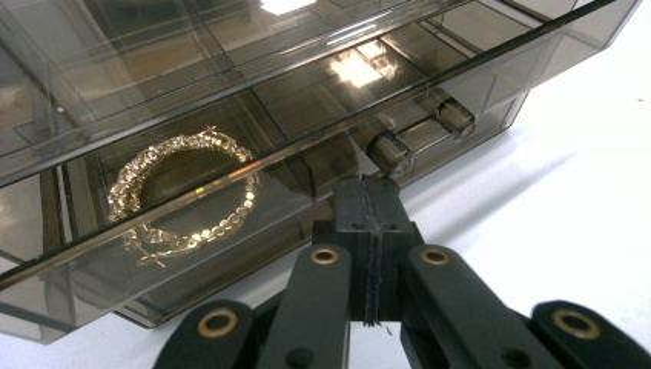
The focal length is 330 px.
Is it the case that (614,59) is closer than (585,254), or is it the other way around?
(585,254)

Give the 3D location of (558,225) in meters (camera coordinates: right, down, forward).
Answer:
(0.123, 0.022, 0.174)

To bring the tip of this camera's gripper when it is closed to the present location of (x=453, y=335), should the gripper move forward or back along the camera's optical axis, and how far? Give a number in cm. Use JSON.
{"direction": "back", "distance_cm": 6.0}

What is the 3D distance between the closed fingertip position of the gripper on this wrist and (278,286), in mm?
73

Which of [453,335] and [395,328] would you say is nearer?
[453,335]

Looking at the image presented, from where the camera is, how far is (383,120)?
0.125 meters

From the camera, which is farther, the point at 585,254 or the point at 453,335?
the point at 585,254

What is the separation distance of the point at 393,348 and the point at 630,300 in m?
0.111

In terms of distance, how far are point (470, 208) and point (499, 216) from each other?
0.015 metres

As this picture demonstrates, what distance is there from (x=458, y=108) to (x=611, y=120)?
149 mm

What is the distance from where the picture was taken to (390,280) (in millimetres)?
78

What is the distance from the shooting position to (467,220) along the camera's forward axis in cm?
17.8

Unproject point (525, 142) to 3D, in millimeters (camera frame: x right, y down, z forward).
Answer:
(127, -26, 208)

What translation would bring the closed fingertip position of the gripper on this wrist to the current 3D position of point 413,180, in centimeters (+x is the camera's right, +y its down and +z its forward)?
(4.1, -0.9, 8.0)

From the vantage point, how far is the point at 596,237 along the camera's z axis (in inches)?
6.64

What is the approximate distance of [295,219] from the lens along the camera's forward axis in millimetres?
153

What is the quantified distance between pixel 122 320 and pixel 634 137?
1.012 ft

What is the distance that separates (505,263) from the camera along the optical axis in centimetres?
16.3

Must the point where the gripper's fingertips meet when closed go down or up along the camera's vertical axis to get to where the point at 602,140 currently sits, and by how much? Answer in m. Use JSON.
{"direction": "up", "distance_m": 0.034}

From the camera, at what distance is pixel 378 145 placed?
0.117m

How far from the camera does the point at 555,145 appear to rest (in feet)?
0.676

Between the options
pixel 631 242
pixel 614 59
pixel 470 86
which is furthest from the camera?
pixel 614 59

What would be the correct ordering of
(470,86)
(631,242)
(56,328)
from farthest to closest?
(631,242)
(470,86)
(56,328)

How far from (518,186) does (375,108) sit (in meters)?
0.120

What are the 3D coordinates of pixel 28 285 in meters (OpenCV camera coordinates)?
(-0.077, 0.026, 0.086)

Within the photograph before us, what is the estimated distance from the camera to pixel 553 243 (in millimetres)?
168

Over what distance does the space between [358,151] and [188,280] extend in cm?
9.1
